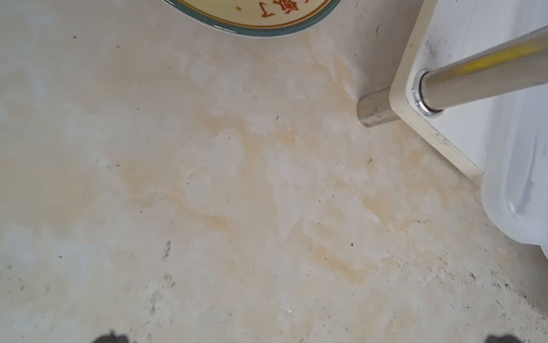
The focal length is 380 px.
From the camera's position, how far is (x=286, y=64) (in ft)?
0.88

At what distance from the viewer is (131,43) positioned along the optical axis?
22.2 centimetres

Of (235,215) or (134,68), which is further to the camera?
(235,215)

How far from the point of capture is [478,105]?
0.872ft

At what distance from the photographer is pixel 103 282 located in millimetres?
213

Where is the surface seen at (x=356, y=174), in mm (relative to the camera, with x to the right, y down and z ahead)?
(65, 2, 292)

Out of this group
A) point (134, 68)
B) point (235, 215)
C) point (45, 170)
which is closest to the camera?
point (45, 170)

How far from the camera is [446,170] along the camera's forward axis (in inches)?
13.31

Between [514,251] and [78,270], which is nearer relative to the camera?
[78,270]

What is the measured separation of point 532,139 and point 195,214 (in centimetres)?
24.8

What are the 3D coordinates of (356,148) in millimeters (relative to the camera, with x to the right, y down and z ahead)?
(65, -17, 292)

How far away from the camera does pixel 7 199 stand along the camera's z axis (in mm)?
195

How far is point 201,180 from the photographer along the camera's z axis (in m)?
0.24

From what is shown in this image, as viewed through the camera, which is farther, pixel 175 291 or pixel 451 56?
pixel 451 56

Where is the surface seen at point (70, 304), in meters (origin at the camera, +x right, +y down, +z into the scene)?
(-0.102, 0.061, 0.206)

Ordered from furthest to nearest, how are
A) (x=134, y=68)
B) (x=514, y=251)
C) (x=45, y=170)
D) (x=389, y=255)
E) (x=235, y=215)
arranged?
(x=514, y=251) → (x=389, y=255) → (x=235, y=215) → (x=134, y=68) → (x=45, y=170)

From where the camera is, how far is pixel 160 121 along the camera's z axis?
228 millimetres

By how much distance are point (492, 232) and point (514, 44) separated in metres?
0.23

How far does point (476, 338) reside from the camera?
1.123ft

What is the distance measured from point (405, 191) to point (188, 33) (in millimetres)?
204

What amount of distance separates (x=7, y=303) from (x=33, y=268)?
0.055 ft

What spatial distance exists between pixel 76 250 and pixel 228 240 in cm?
8.3

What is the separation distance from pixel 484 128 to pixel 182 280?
22.7cm
